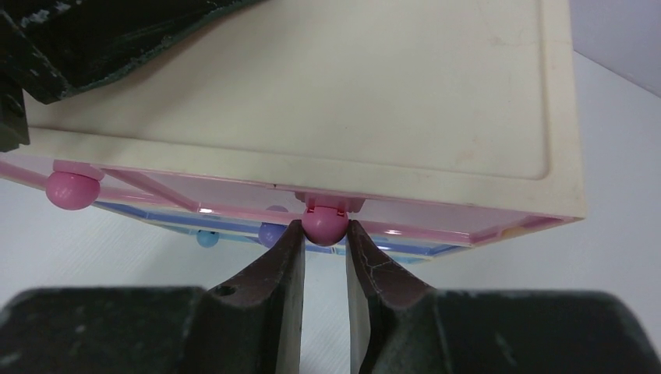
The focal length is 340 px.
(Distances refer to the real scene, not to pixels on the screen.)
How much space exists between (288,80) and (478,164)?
0.066 m

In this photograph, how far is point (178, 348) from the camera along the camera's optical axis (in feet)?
0.099

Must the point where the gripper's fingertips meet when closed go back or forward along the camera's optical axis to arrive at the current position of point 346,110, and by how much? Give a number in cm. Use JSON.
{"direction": "back", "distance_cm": 4.1}

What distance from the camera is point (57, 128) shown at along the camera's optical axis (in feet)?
0.349

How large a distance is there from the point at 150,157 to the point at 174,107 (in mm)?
18

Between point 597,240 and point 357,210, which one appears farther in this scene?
point 597,240

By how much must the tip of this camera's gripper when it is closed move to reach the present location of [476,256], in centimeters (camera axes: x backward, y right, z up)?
(-17.3, 14.4, -4.9)

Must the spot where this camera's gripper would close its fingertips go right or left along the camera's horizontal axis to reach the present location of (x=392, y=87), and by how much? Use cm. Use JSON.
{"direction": "right", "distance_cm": 2.2}

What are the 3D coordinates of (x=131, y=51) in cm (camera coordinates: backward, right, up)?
(-10.2, -6.0, 4.2)

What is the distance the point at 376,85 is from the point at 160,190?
11.5cm

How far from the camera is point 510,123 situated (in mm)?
106

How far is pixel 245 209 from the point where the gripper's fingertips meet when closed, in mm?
67

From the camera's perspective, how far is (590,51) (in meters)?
0.367

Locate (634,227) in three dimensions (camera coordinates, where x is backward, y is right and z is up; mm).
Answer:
(-323, 295, -38)

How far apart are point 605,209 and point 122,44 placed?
0.410 meters

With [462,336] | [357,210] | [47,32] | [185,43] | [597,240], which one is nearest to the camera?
[462,336]

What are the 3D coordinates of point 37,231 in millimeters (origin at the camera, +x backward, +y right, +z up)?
(-347, -304, -45)

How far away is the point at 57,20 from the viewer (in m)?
0.089

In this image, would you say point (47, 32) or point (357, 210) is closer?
point (47, 32)

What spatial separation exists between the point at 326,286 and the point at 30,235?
311 millimetres

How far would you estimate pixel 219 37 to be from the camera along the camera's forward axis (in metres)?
0.115

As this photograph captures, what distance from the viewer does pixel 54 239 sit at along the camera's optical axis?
34.4 cm

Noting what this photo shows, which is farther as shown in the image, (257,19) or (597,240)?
(597,240)

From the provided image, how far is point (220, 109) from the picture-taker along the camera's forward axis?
0.350 feet

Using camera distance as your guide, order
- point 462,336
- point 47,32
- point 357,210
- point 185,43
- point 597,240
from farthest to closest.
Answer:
point 597,240 → point 357,210 → point 185,43 → point 47,32 → point 462,336

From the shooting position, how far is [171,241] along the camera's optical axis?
339 mm

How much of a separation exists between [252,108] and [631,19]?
40.7 centimetres
